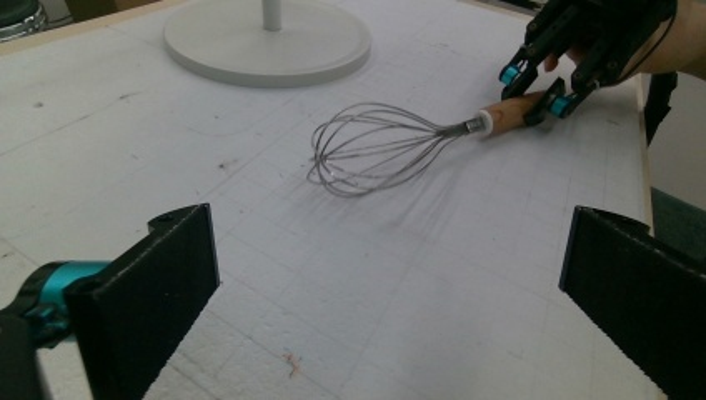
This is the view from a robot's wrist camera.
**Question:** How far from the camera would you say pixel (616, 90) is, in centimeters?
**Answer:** It's roughly 39cm from the lens.

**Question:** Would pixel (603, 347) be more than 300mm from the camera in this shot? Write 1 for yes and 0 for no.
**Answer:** 0

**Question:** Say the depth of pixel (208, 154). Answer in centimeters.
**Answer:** The depth is 24cm.

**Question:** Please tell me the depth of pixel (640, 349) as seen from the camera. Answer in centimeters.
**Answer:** About 7cm.

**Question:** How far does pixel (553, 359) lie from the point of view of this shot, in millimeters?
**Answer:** Its depth is about 168mm.

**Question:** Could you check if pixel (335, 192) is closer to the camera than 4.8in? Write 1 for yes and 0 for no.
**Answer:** 0

